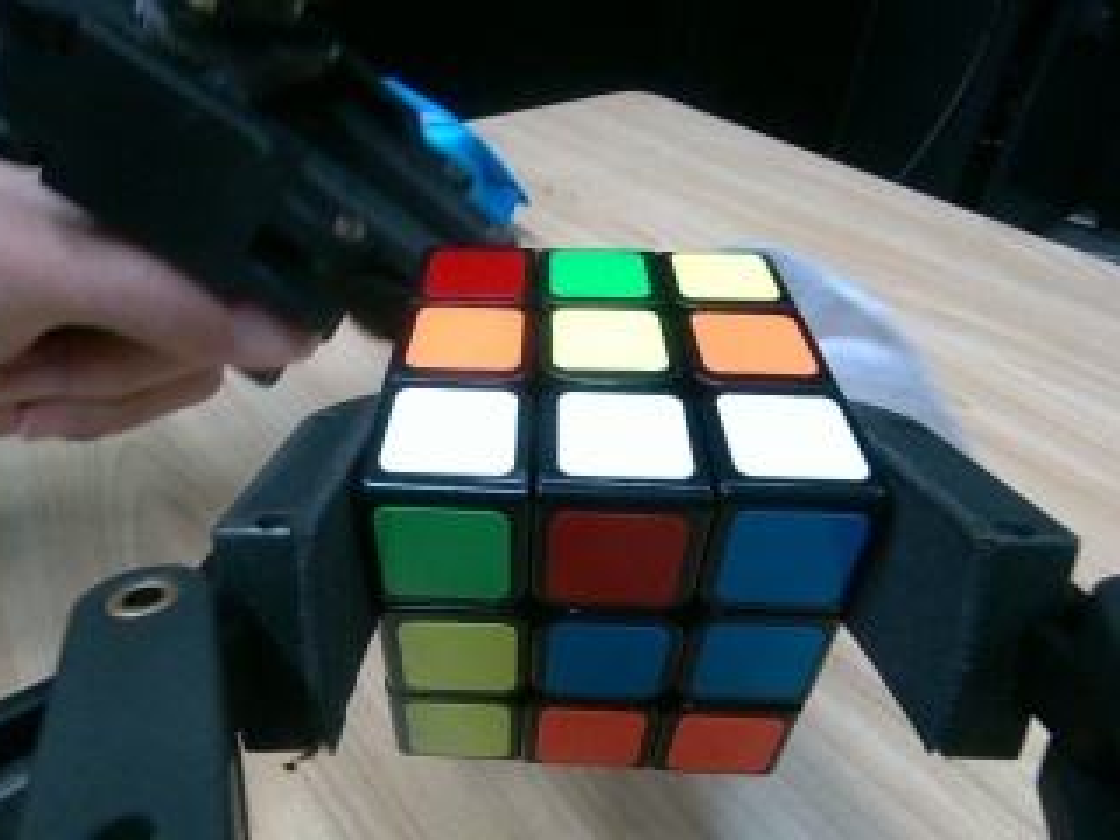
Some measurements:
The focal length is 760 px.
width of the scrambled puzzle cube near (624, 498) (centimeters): 4.8
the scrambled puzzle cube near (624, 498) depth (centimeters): 6.9
